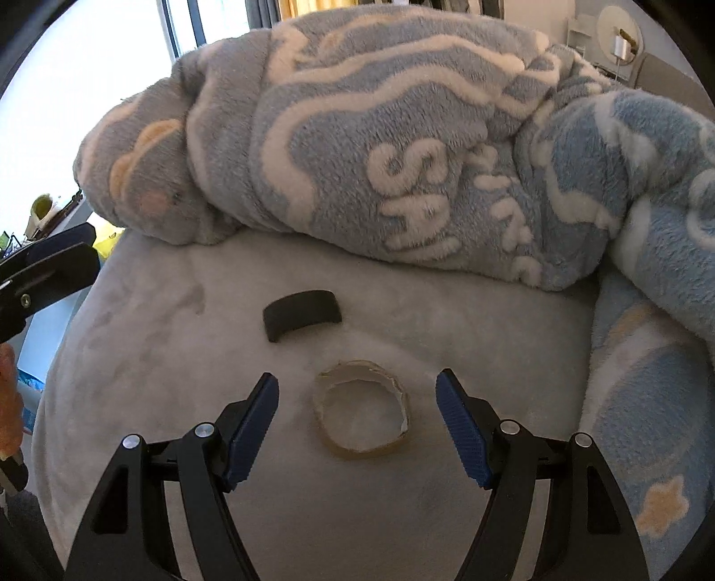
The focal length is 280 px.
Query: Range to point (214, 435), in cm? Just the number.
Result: 6.8
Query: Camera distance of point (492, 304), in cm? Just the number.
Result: 17.2
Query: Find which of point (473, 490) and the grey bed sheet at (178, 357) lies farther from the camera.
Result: grey bed sheet at (178, 357)
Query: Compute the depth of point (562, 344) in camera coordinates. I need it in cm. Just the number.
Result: 14.8
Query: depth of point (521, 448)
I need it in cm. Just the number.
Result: 6.1
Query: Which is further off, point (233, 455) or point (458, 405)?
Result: point (458, 405)
